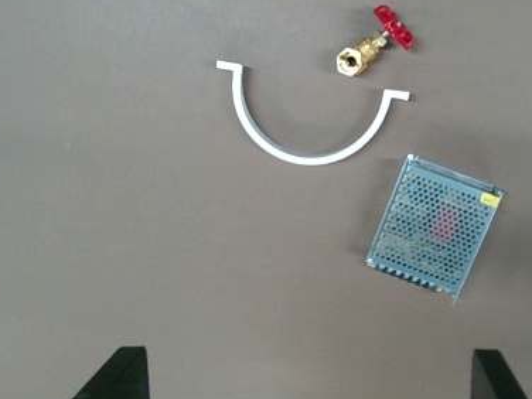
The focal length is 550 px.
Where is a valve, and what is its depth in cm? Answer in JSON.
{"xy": [354, 60], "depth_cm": 55.5}
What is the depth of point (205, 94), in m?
0.583
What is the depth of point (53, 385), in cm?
65.6
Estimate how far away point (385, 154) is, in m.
0.585
